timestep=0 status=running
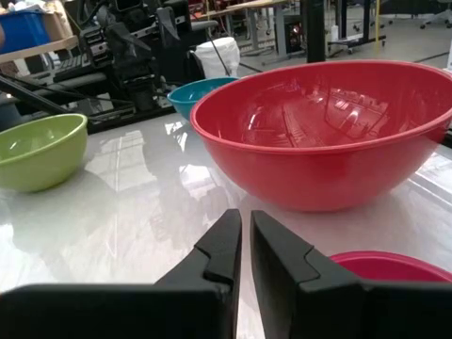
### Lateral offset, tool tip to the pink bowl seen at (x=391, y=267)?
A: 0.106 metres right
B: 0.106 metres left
A

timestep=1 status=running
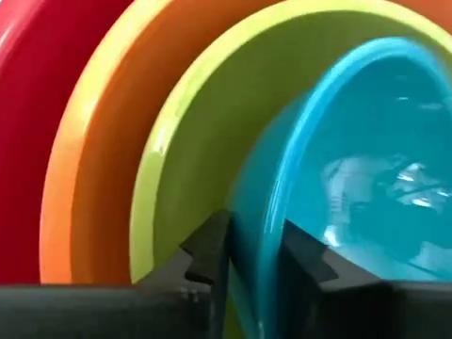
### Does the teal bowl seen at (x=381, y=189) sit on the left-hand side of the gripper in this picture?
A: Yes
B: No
B

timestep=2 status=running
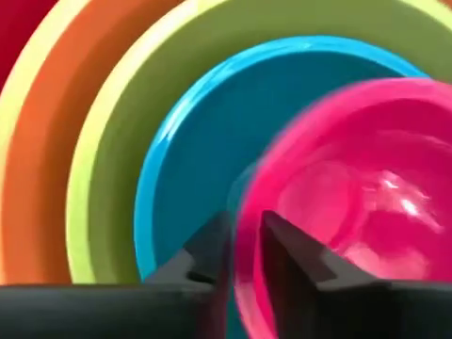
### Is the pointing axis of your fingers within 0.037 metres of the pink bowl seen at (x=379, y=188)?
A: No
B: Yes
A

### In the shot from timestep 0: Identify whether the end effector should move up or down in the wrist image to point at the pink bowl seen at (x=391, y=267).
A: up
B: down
B

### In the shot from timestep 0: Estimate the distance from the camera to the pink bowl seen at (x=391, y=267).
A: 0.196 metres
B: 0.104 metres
A

